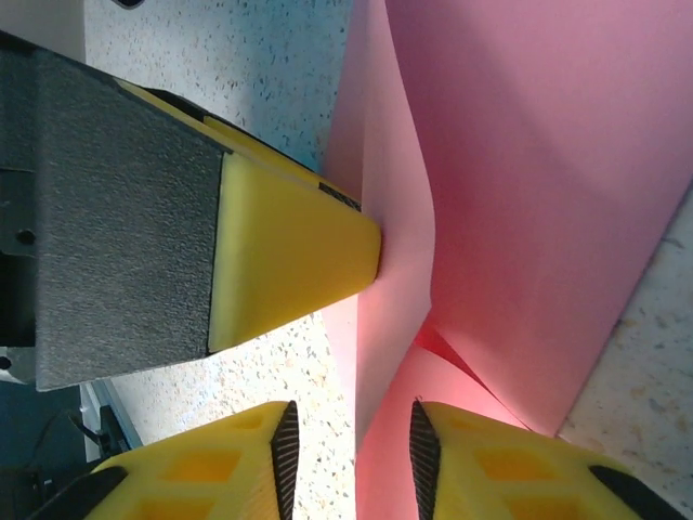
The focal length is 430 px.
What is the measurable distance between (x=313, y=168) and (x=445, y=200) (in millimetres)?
57

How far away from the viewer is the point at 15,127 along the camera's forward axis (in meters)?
0.073

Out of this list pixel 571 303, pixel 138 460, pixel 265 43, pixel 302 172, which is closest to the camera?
pixel 138 460

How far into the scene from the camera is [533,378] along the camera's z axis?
0.095m

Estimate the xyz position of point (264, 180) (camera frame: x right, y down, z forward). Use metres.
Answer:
(-0.014, -0.014, 0.072)

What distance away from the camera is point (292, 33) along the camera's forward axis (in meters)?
0.149

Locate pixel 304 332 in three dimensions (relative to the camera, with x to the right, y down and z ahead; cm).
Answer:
(-1.7, 2.6, 16.4)

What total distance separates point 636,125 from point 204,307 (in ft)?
0.272

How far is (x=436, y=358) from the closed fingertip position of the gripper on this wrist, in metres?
0.034

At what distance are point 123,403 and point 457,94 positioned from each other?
477 millimetres

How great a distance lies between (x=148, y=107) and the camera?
68 mm

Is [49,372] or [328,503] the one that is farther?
[328,503]

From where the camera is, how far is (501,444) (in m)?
0.070

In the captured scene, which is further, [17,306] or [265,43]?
[265,43]

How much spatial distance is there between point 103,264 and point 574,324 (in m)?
0.091

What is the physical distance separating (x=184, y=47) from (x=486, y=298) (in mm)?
209

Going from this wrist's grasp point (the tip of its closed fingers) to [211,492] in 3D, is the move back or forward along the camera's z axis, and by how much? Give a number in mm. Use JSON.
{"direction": "back", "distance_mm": 35}

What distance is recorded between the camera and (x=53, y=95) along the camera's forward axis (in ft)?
0.219

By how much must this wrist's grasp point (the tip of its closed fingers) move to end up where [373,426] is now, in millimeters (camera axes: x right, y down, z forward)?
(7, 18, 45)

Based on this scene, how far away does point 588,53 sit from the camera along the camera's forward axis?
0.079 meters

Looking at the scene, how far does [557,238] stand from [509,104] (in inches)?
1.22

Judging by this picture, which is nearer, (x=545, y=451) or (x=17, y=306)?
(x=545, y=451)

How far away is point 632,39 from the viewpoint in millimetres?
74

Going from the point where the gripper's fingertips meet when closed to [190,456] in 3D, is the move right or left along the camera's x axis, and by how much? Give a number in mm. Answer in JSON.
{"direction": "left", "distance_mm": 27}

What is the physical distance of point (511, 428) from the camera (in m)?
0.075

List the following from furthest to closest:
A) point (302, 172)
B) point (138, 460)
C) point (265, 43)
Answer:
point (265, 43), point (302, 172), point (138, 460)

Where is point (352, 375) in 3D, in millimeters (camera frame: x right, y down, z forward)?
(1, 38, 145)
